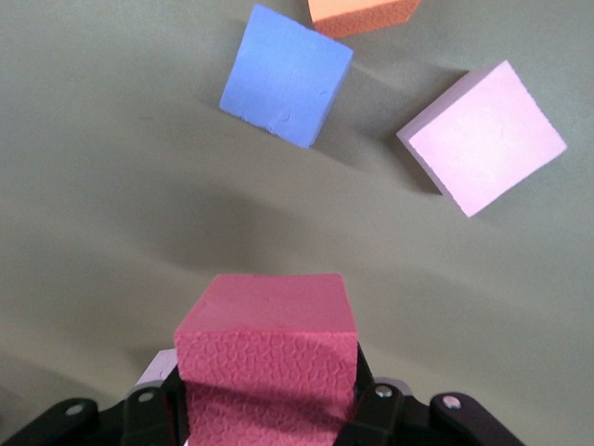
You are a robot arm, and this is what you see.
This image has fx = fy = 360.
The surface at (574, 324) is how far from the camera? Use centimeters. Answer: 28.3
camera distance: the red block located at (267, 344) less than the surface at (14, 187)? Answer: Yes.
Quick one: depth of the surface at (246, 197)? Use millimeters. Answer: 285
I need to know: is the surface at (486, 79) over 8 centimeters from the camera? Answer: Yes.
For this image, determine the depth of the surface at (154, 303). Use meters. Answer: 0.325
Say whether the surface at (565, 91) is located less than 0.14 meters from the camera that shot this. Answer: No.
